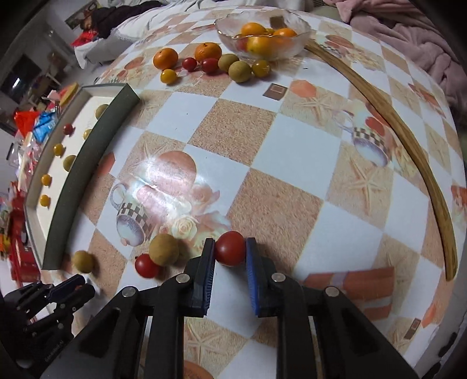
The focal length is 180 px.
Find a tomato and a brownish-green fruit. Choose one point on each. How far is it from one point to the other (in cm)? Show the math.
Tomato: at (231, 246), depth ≈ 11.1 cm
Brownish-green fruit: at (164, 252), depth ≈ 12.2 cm
Offset in the image plane ≈ 4.9 cm
Depth offset = 12.2 − 11.1 = 1.1 cm
Straight-line distance = √(offset in the image plane² + depth offset²) = √(4.9² + 1.1²) = 5.0 cm
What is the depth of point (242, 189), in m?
0.142
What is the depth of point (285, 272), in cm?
12.1
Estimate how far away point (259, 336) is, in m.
0.111
